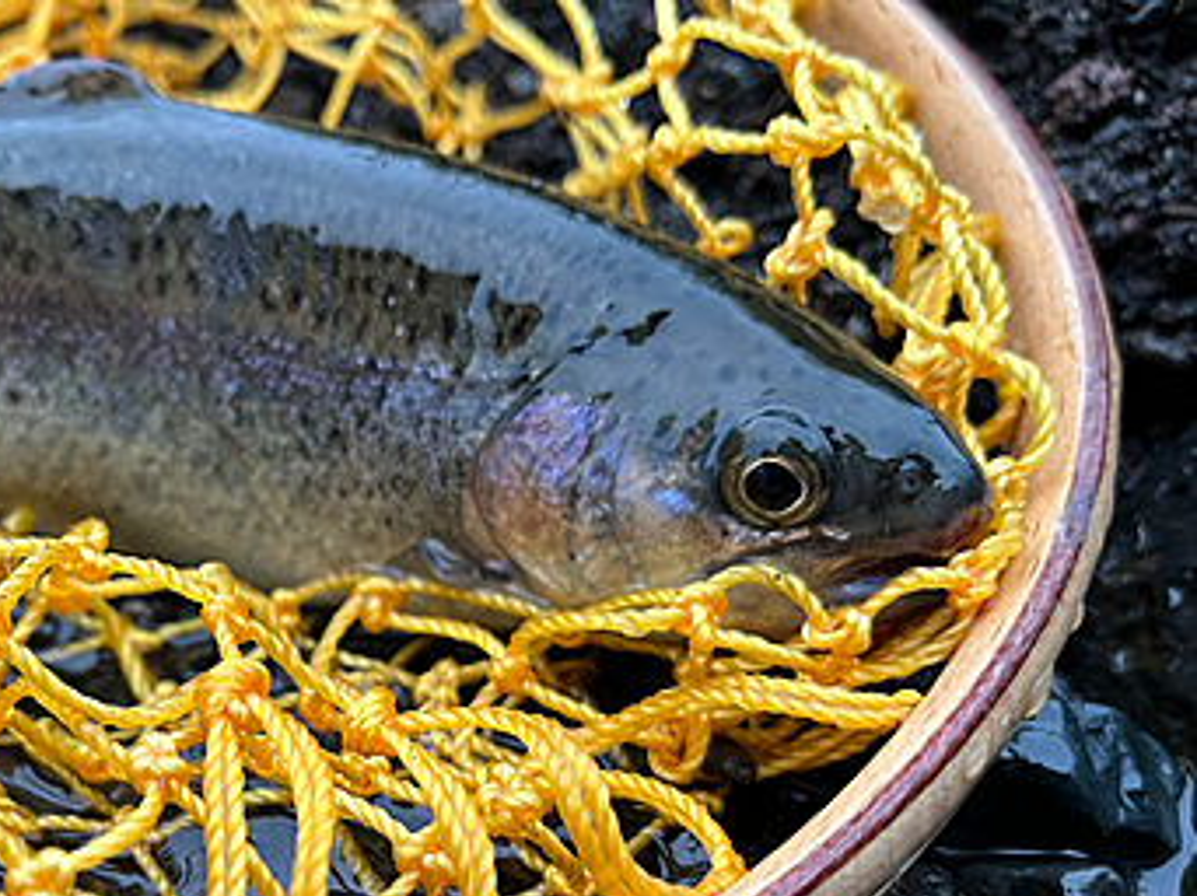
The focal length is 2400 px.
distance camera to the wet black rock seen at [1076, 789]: 34cm
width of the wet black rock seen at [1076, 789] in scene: 3cm
